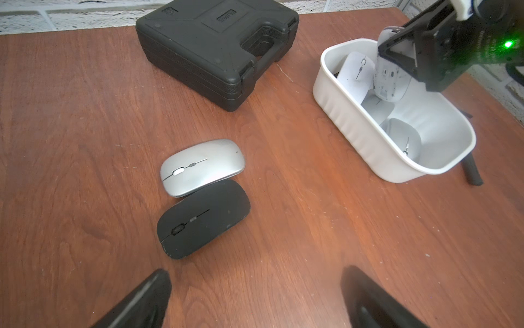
What up/down adjustment of the end effector, in its own frame, centers it on the storage box near (215,42), in millimetres? A rough figure will do.
up: 121
Is the storage box near (215,42) right of the gripper or left of it?
left
what's the forward distance to the storage box near (215,42) from the fingertips along the tool axis
In millimetres, please. A rough figure will do. Just the number.
267
How far are the pincers' tips from the mouse near (210,162), in millimetres? A rough figure will do. Just the number.
169
